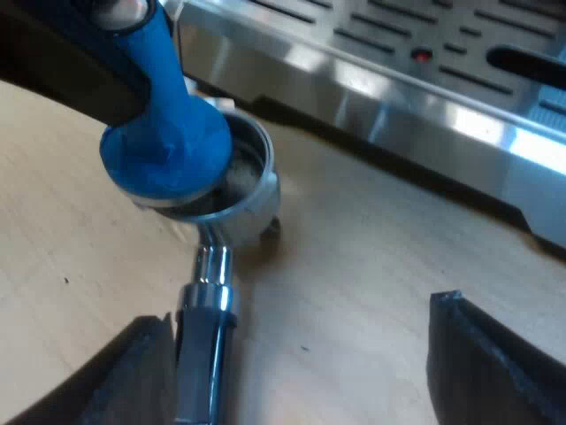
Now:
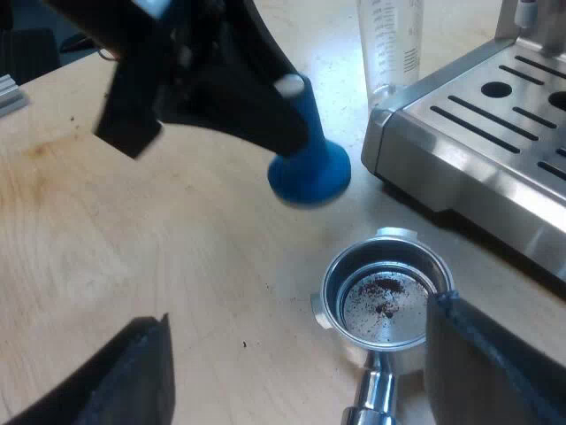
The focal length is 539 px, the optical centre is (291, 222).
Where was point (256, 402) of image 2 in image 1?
[88, 335]
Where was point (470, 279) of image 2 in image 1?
[295, 164]
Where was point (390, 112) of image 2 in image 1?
[183, 3]
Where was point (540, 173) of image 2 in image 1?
[339, 41]
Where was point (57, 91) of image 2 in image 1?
out of view
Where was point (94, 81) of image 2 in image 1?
out of view
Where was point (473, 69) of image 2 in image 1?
out of view
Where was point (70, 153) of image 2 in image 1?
out of view
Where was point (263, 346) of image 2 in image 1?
[89, 277]
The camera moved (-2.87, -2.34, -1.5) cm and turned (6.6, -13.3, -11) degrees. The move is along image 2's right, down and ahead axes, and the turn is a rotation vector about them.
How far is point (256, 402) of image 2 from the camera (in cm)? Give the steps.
Same point in image 1: (88, 335)
Lens distortion: small
With the camera's turn undone = (88, 335) rotated by (-6.6, 13.3, 11) degrees = (195, 364)
Parallax in x = 195 - 256 = -61 px
Pixels from centre = 195 - 291 = -96 px
Depth = (focal length · move right - pixels from centre · move ahead) / parallax = (539 · (-2.87) - (-96) · (-1.5)) / (-61) = (-1546.93 - 144) / (-61) = -1690.93 / (-61) = 27.7 cm
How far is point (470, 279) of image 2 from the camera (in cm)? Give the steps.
Same point in image 1: (295, 164)
Lens distortion: small
With the camera's turn undone = (295, 164) rotated by (-6.6, 13.3, 11) degrees = (427, 240)
Parallax in x = 427 - 470 = -43 px
Pixels from centre = 427 - 291 = 136 px
Depth = (focal length · move right - pixels from centre · move ahead) / parallax = (539 · (-2.87) - 136 · (-1.5)) / (-43) = (-1546.93 - (-204)) / (-43) = -1342.93 / (-43) = 31.2 cm
